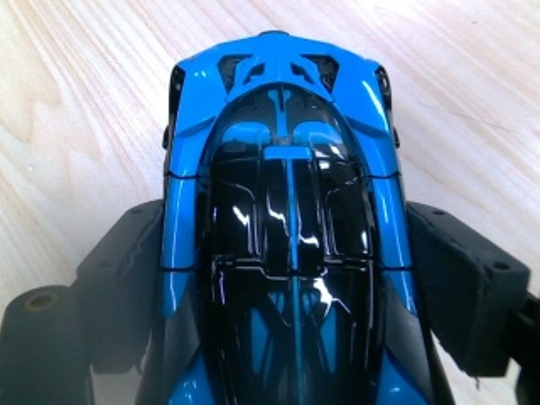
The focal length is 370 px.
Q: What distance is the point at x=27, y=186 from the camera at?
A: about 0.159 m
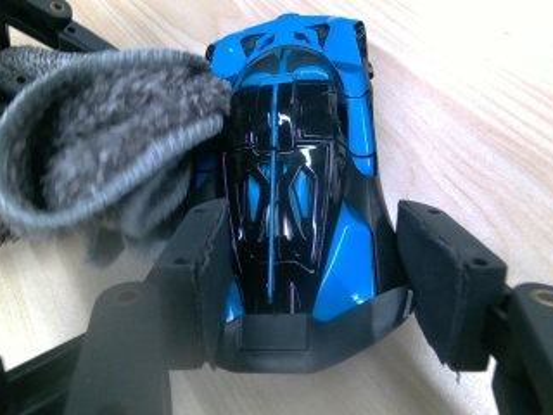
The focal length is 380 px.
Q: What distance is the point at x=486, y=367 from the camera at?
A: about 0.070 m
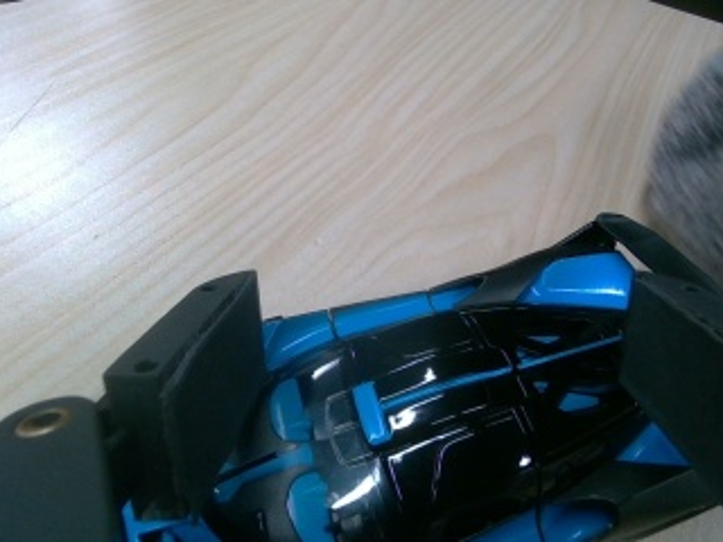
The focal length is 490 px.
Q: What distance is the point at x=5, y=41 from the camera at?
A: about 0.224 m
